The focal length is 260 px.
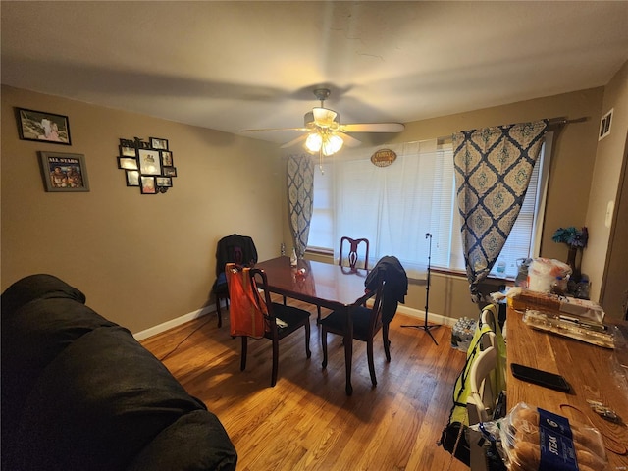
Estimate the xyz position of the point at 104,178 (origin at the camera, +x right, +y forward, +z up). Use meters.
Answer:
(-1.89, 2.34, 0.52)

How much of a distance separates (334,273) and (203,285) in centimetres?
172

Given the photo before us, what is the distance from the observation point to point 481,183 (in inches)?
97.1

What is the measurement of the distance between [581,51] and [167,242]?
3.58m

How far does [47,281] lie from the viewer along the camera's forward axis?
4.48 feet

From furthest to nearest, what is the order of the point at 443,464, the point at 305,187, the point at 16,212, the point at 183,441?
1. the point at 305,187
2. the point at 16,212
3. the point at 443,464
4. the point at 183,441

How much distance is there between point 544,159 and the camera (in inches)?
88.9

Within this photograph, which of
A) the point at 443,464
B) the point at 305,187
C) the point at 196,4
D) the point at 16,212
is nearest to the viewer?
the point at 196,4

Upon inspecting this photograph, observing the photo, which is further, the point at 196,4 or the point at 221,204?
the point at 221,204

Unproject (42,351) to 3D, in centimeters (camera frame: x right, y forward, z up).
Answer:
(-95, 91, -41)

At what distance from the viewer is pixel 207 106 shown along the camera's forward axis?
92.0 inches

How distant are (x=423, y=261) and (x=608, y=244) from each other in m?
1.49

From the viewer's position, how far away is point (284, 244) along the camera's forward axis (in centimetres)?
421

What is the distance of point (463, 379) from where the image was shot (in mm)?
1074

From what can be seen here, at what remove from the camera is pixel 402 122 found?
2.88 meters

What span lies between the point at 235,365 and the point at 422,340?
182cm

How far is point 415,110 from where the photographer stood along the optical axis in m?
2.50

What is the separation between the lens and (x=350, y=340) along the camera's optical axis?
1.87m

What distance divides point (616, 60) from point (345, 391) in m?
2.78

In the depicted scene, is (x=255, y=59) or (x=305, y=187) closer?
(x=255, y=59)

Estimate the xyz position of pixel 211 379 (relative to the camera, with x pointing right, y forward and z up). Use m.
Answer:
(-0.83, 2.11, -1.17)

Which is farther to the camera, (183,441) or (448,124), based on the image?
(448,124)

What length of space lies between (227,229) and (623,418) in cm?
339
